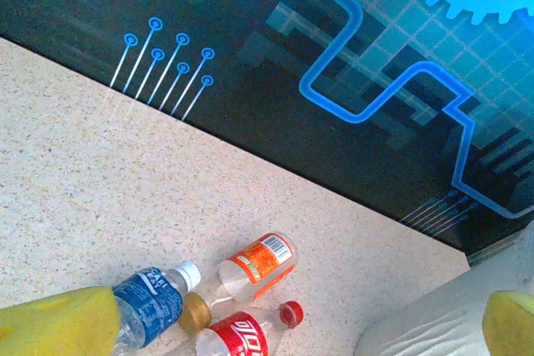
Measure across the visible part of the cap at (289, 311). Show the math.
Real size ~ 2.9 cm
Edges: (282, 304), (300, 322)
Size in pixels = sqrt((300 - 282)**2 + (322 - 304)**2) = 25 px
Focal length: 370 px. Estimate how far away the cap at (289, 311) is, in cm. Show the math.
Depth = focal length * real size / size in pixels = 370 * 2.9 / 25 = 42.9 cm
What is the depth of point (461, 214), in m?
0.801
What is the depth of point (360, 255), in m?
0.655
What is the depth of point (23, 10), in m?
0.450
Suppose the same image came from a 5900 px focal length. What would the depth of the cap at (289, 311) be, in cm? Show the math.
Depth = focal length * real size / size in pixels = 5900 * 2.9 / 25 = 684.4 cm
